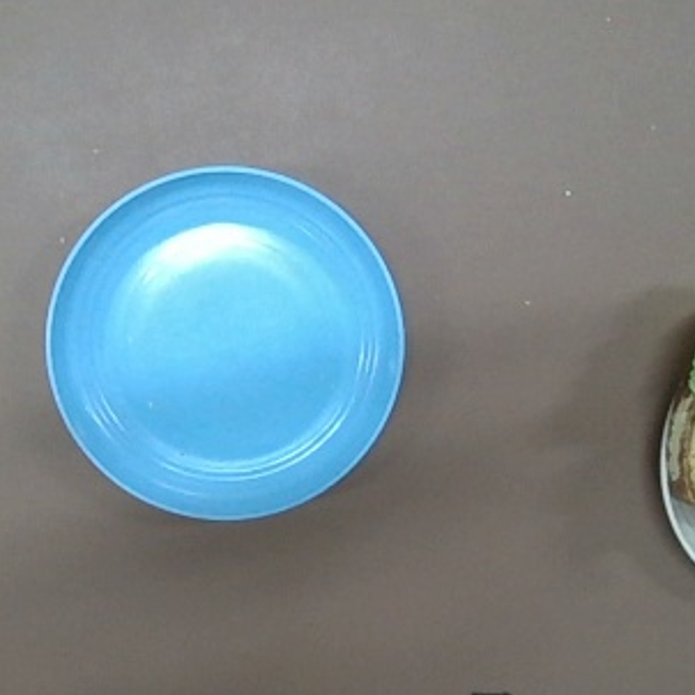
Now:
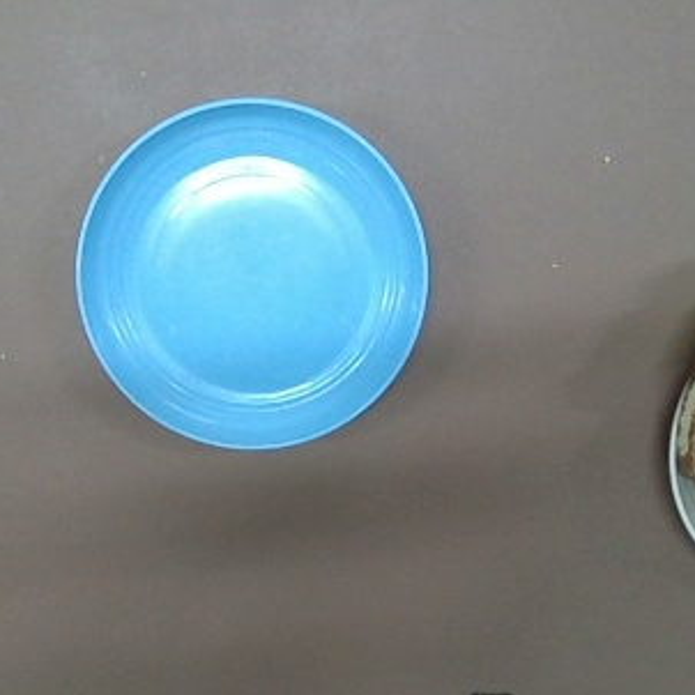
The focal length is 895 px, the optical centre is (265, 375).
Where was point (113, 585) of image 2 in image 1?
[113, 671]
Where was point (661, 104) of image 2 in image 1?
[615, 135]
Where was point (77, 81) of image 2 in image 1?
[29, 164]
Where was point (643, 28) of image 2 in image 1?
[589, 62]
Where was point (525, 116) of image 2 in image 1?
[483, 158]
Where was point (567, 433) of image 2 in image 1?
[557, 469]
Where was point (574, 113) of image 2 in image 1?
[530, 152]
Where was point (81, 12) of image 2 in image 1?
[27, 95]
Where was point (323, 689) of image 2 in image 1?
out of view
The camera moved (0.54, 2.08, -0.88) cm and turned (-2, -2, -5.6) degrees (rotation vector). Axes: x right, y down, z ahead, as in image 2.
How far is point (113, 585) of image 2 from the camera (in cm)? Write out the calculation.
Same point in image 1: (113, 671)
Lens distortion: small
With the camera's turn undone = (113, 671) rotated by (2, 2, 5.6) degrees = (120, 621)
Parallax in y = 621 − 585 = 36 px
Pixels from centre = 621 − 375 = 246 px
Depth = (focal length × move down − pixels from centre × move ahead) / parallax = (895 × 2.08 − 246 × (-0.88)) / 36 = (1861.6 − (-216.48)) / 36 = 2078.08 / 36 = 57.7 cm
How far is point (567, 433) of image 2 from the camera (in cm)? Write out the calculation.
Same point in image 1: (557, 469)
Lens distortion: small
With the camera's turn undone = (557, 469) rotated by (2, 2, 5.6) degrees = (582, 468)
Parallax in y = 468 − 433 = 35 px
Pixels from centre = 468 − 375 = 93 px
Depth = (focal length × move down − pixels from centre × move ahead) / parallax = (895 × 2.08 − 93 × (-0.88)) / 35 = (1861.6 − (-81.84)) / 35 = 1943.44 / 35 = 55.5 cm
